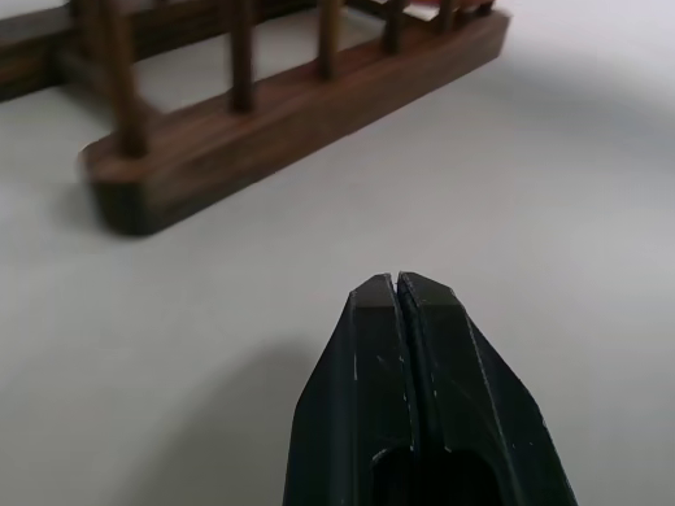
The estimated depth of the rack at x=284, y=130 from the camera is 17 cm.
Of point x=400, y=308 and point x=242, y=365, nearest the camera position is point x=400, y=308.
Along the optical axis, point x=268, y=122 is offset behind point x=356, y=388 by 10 cm.
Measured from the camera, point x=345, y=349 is 7 cm away.
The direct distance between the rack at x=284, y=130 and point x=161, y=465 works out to 11 cm.
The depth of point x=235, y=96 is 16 cm.
